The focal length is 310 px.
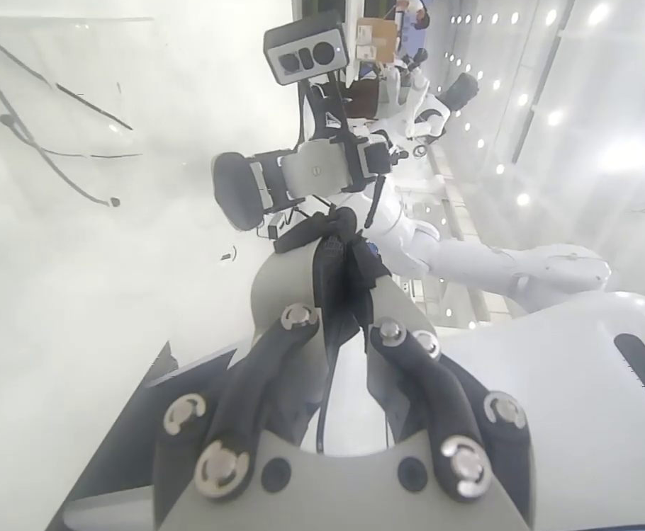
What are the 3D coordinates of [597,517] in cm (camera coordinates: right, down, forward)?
(24.5, 22.3, 26.9)

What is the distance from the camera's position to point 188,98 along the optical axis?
320 mm

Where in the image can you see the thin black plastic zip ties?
[8, 119]

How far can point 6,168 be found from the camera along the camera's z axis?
0.180 meters

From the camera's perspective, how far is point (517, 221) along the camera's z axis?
5255 mm

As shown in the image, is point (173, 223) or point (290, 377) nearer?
point (290, 377)

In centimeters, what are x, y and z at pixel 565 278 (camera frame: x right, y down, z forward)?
(38.8, 2.0, 46.5)

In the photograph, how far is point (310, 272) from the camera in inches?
4.47

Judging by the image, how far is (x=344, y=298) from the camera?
12.9 cm

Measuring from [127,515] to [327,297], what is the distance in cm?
54.0

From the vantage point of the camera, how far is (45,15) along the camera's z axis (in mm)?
187

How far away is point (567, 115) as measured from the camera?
4305 millimetres

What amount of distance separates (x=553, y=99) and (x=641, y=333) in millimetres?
5985

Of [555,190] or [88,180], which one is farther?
[555,190]

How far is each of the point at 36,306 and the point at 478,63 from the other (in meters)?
7.559

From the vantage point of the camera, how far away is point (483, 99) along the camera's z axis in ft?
18.687

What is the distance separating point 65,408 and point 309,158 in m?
0.245

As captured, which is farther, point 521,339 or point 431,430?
point 521,339
